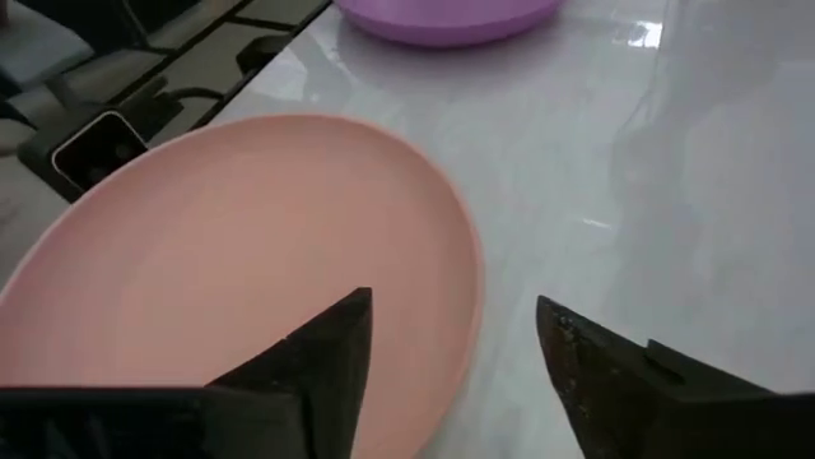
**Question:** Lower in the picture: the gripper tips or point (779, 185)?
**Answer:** The gripper tips are lower in the picture.

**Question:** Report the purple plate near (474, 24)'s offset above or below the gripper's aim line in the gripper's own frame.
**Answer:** Move 9cm up.

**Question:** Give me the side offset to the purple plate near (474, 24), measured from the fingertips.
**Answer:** Approximately 3cm right.

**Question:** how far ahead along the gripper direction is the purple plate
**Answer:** It's 21cm.

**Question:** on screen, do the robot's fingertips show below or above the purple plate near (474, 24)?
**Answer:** In the picture, the robot's fingertips are below the purple plate near (474, 24).

